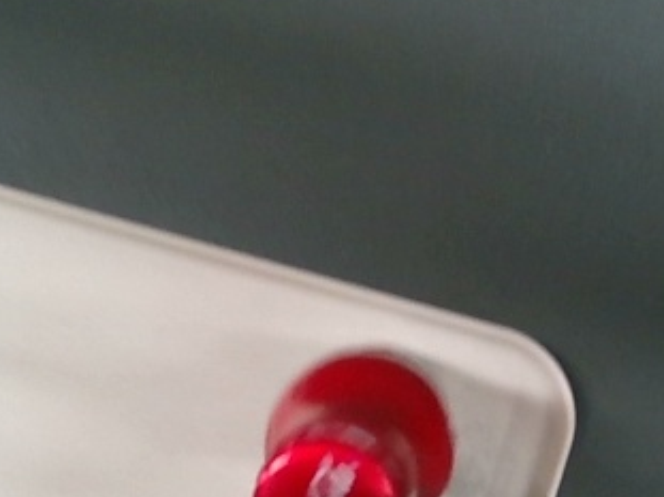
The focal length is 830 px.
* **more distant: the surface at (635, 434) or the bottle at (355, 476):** surface at (635, 434)
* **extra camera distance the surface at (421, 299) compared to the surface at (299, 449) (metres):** 0.09
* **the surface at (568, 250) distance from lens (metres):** 0.31
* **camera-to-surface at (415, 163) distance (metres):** 0.32
